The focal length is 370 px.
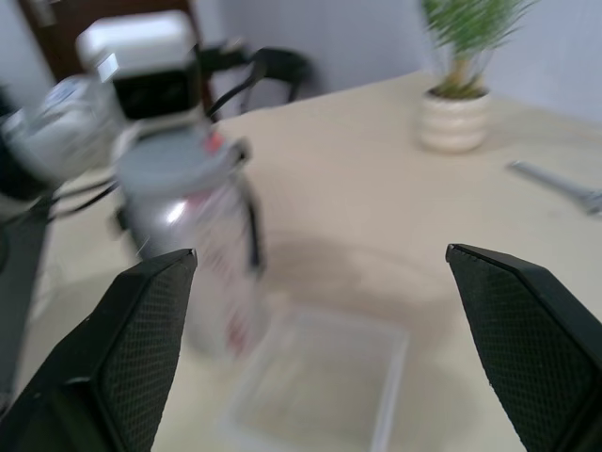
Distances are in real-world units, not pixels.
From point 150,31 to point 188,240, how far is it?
0.320ft

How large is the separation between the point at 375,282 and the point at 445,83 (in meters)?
0.342

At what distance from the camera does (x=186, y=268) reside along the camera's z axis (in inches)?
3.80

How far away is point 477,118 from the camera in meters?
0.482

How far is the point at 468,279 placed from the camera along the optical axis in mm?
93

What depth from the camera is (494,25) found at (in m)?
0.429

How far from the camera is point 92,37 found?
16.5 centimetres

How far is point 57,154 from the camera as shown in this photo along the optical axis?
10.23 inches

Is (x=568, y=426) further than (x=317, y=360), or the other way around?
(x=317, y=360)

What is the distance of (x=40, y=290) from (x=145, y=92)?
0.288 m

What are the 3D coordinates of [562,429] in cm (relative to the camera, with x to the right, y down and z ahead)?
(4.5, 3.5, 6.1)

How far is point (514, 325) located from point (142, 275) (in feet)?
0.250

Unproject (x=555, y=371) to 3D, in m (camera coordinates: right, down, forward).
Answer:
(0.045, 0.025, 0.062)

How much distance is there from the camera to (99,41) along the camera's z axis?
0.164m

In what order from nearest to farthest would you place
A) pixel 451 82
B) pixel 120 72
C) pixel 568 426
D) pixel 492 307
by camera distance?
pixel 568 426
pixel 492 307
pixel 120 72
pixel 451 82

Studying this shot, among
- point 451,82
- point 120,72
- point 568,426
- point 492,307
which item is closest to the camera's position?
point 568,426

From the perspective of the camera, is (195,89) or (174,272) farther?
(195,89)

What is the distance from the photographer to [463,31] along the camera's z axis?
447mm

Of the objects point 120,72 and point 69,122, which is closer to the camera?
point 120,72

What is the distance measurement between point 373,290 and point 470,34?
0.348m

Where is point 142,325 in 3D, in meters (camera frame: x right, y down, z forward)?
(-0.028, 0.019, 0.068)

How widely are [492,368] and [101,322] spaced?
8.1 centimetres

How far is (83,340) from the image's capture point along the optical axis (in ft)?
0.197
